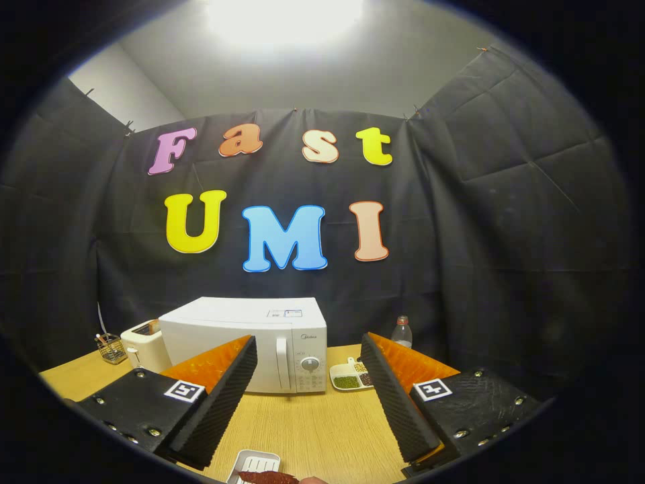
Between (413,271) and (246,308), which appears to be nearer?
(246,308)

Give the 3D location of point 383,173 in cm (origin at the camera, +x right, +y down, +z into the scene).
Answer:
(29.8, -38.5, 99.9)

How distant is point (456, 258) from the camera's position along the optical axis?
731 millimetres

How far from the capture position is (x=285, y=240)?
892mm

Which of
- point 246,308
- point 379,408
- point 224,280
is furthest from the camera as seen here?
point 224,280

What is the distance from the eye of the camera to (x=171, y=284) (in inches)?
31.17

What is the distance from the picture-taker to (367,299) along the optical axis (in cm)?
87.6

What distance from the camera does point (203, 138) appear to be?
0.936 meters

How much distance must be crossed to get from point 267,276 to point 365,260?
1.356 feet

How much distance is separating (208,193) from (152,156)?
51.4 centimetres

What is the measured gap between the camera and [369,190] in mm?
973

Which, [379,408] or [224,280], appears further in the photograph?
[224,280]

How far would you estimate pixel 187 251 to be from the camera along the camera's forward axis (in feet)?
2.726

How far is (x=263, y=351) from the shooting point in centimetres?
39.4

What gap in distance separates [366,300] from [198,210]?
861 mm

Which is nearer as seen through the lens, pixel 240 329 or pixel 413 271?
pixel 240 329

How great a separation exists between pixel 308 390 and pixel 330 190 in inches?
33.94

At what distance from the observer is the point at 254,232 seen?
88.1 cm

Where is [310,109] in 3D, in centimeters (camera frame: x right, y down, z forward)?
(-5.9, -87.2, 104.2)

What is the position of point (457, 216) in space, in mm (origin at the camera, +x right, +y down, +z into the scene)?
(533, -119, 751)

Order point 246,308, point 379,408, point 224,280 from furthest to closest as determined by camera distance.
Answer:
1. point 224,280
2. point 246,308
3. point 379,408

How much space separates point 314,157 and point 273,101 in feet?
4.620

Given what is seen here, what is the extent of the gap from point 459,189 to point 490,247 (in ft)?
0.963
